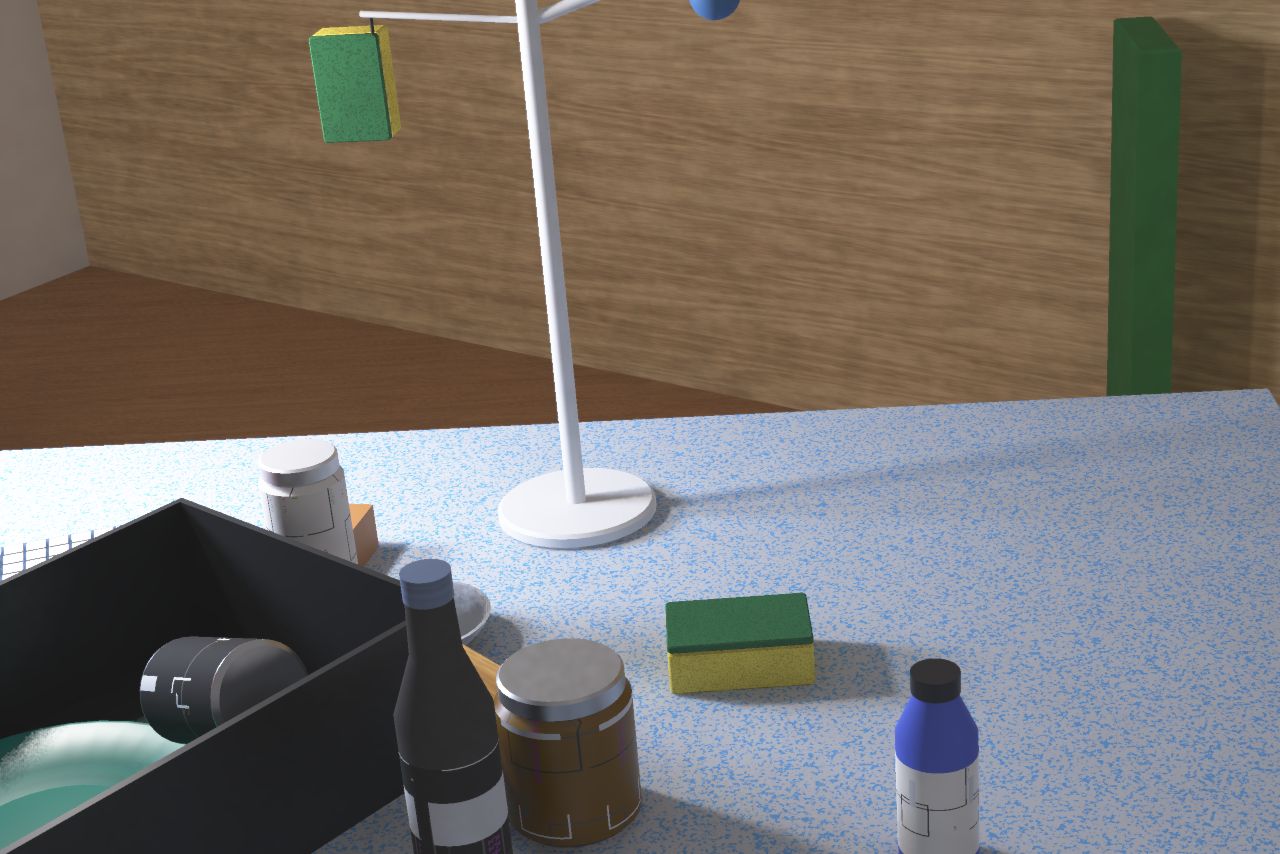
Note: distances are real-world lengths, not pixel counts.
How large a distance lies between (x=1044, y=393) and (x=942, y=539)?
6.759ft

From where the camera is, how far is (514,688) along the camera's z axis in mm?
1244

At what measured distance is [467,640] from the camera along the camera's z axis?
4.871ft

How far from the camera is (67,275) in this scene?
514.0cm

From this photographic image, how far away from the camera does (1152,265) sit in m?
3.076

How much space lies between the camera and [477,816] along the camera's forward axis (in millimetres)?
1173

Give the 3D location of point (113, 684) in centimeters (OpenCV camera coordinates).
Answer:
(-40.1, 19.6, 150.2)

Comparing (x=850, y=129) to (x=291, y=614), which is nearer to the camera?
(x=291, y=614)

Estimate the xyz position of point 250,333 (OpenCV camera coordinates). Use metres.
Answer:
(-0.913, -0.219, 4.628)

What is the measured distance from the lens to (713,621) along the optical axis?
1443mm

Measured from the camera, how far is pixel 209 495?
1812 millimetres

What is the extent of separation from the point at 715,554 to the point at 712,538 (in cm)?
2.9

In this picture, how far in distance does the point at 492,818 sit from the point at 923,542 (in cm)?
55.9

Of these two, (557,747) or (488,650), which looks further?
(488,650)

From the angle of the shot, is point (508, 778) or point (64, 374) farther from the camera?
point (64, 374)

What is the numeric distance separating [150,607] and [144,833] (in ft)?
1.195

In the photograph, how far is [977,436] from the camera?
5.902ft
